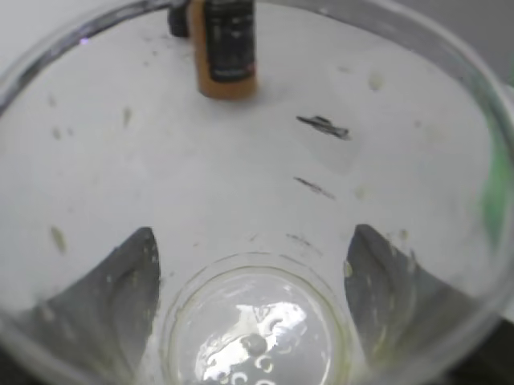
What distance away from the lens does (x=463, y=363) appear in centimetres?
6.5

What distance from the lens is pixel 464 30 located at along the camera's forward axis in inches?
13.60

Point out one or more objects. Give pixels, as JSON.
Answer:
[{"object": "cup", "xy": [258, 320]}]

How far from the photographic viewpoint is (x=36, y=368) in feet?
0.19

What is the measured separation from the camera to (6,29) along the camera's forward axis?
28.6 cm
